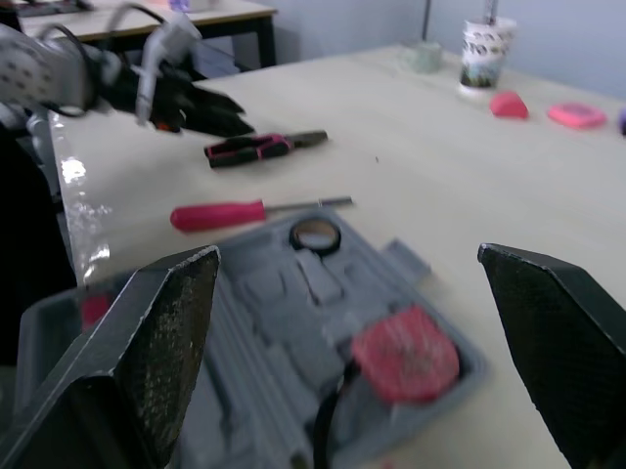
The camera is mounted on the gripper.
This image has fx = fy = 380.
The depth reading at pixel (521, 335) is 8.3 centimetres.
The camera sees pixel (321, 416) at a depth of 21.3 centimetres.
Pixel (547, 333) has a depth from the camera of 7.3 centimetres.
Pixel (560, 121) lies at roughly 54.5 centimetres from the camera.
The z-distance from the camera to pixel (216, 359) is 24.8 centimetres.
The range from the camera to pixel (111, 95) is 38.6 centimetres.
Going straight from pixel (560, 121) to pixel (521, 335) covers 58.7 centimetres.
